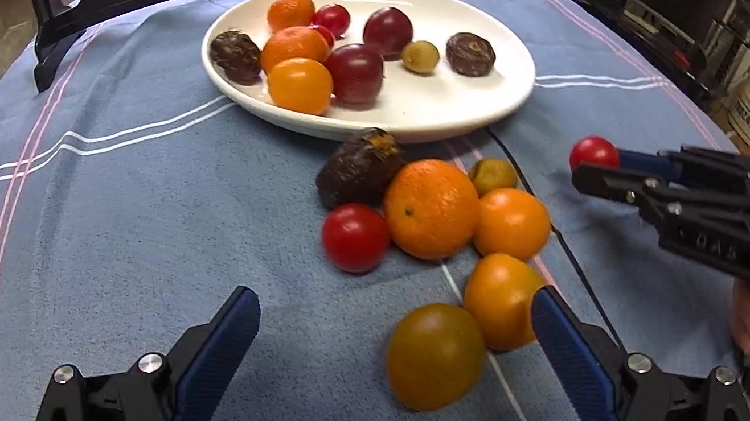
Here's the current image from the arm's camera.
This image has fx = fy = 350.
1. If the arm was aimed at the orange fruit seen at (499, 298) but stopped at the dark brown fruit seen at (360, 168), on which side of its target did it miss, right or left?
left
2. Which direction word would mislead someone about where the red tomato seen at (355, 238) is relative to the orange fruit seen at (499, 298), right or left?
right
